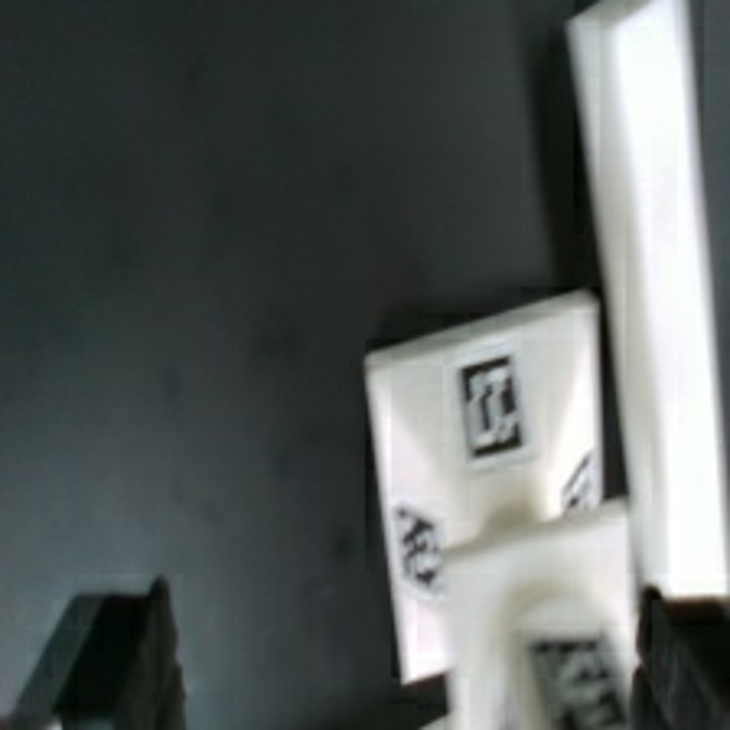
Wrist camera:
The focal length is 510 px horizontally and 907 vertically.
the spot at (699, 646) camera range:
7 centimetres
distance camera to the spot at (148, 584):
22 centimetres
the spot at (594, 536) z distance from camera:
15 centimetres
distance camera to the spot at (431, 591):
20 centimetres
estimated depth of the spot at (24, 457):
20 centimetres
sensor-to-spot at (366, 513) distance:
22 centimetres
